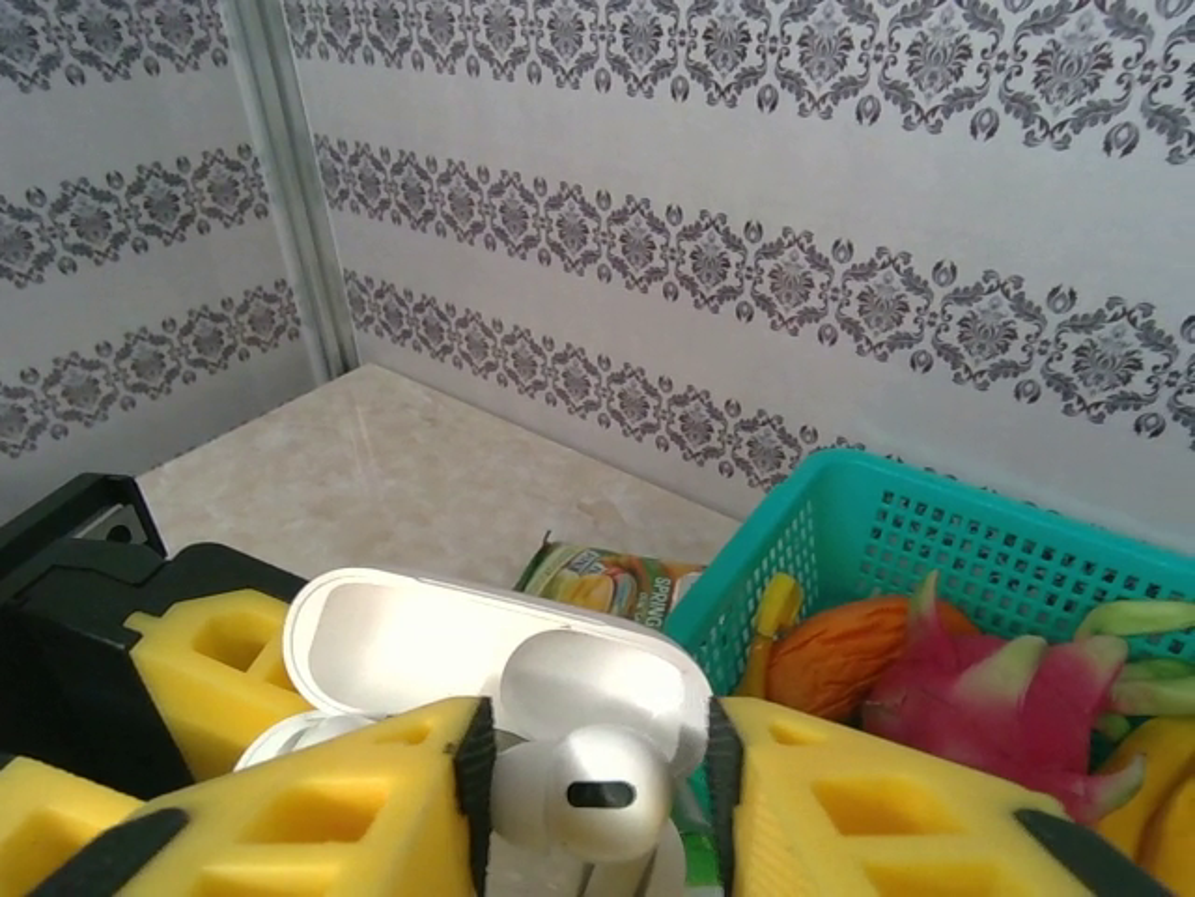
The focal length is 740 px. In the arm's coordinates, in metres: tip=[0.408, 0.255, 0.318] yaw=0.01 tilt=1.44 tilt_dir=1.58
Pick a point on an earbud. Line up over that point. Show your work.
Earbud: pixel (587, 793)
Where the gripper would land: (602, 734)
Gap right in the picture ≈ -0.002 m
Gap up in the picture ≈ -0.008 m
Picture right, in the arm's axes = (cos(yaw), sin(yaw)) = (cos(0.01), sin(0.01)) = (1.000, 0.010)
Picture up, in the arm's axes = (-sin(yaw), cos(yaw)) = (-0.010, 1.000)
Move = gap right · picture right + gap up · picture up = -0.002 · (1.000, 0.010) + (-0.008) · (-0.010, 1.000) = (-0.002, -0.008) m
New position = tip + move = (0.408, 0.255) + (-0.002, -0.008) = (0.406, 0.247) m
Length of the move = √((-0.002)² + (-0.008)²) = 0.008 m
Lined up to begin with (within 0.02 m)? 0.008 < 0.02, so yes
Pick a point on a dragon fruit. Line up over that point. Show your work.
Dragon fruit: pixel (994, 705)
Where the gripper would land: (602, 734)
Gap right in the picture ≈ 0.175 m
Gap up in the picture ≈ 0.151 m
Picture right, in the arm's axes = (cos(yaw), sin(yaw)) = (cos(0.01), sin(0.01)) = (1.000, 0.010)
Picture up, in the arm's axes = (-sin(yaw), cos(yaw)) = (-0.010, 1.000)
Move = gap right · picture right + gap up · picture up = 0.175 · (1.000, 0.010) + 0.151 · (-0.010, 1.000) = (0.173, 0.153) m
New position = tip + move = (0.408, 0.255) + (0.173, 0.153) = (0.581, 0.408) m
Length of the move = √(0.173² + 0.153²) = 0.231 m
Lined up to begin with (within 0.02 m)? 0.231 ≥ 0.02, so no
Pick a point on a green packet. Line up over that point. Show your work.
Green packet: pixel (632, 587)
Where the gripper would land: (602, 734)
Gap right in the picture ≈ 0.020 m
Gap up in the picture ≈ 0.306 m
Picture right, in the arm's axes = (cos(yaw), sin(yaw)) = (cos(0.01), sin(0.01)) = (1.000, 0.010)
Picture up, in the arm's axes = (-sin(yaw), cos(yaw)) = (-0.010, 1.000)
Move = gap right · picture right + gap up · picture up = 0.020 · (1.000, 0.010) + 0.306 · (-0.010, 1.000) = (0.017, 0.306) m
New position = tip + move = (0.408, 0.255) + (0.017, 0.306) = (0.425, 0.561) m
Length of the move = √(0.017² + 0.306²) = 0.306 m
Lined up to begin with (within 0.02 m)? 0.306 ≥ 0.02, so no
